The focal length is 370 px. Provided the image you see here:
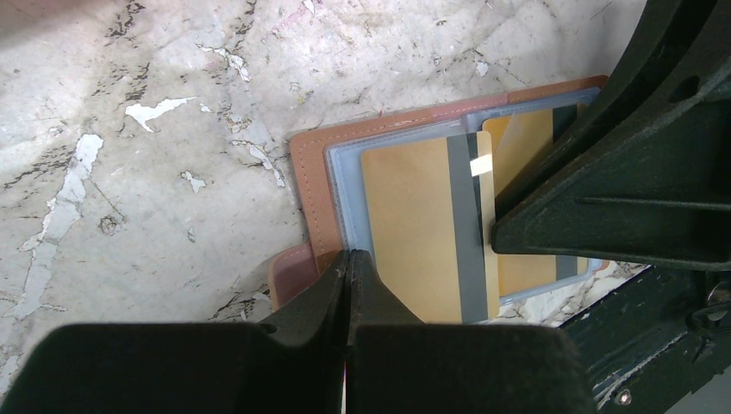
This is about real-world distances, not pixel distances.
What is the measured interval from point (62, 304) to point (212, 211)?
5.6 centimetres

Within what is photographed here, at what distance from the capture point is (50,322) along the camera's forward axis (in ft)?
0.401

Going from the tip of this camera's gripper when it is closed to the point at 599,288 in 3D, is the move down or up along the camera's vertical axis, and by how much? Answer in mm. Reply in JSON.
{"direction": "down", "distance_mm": 27}

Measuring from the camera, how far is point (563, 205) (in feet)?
0.471

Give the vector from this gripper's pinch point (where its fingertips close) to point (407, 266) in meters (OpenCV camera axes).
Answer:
(0.023, 0.005, 0.008)

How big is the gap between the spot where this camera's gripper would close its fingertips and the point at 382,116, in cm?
5.8

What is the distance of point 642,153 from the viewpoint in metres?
0.132

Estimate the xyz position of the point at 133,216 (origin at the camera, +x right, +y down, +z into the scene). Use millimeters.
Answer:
(-80, 1, 125)

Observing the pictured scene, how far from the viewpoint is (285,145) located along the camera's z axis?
5.45 inches

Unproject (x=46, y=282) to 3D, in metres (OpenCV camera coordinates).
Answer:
(-0.104, 0.023, 0.120)

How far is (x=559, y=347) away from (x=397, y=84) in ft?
0.437

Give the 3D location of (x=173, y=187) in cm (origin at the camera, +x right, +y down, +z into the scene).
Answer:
(-6.7, -0.8, 12.8)

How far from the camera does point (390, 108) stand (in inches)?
5.93

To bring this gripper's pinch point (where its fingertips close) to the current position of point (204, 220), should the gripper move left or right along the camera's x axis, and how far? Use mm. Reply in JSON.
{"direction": "left", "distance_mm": 52}

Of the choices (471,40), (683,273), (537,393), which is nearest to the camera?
(537,393)

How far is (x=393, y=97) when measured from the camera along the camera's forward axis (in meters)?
0.150

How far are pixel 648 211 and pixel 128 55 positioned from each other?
0.622 feet

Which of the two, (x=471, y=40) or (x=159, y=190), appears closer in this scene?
(x=159, y=190)

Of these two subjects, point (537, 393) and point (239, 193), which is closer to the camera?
point (537, 393)

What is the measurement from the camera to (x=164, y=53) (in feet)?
0.389

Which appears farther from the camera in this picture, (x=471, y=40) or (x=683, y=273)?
(x=683, y=273)

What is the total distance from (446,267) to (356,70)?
8.9cm

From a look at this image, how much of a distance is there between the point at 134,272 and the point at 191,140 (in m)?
0.050

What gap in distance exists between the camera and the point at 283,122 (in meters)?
0.137

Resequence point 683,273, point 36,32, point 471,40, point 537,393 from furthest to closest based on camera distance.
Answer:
point 683,273, point 471,40, point 36,32, point 537,393

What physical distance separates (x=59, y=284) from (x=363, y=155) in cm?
11.1

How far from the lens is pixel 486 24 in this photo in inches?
6.25
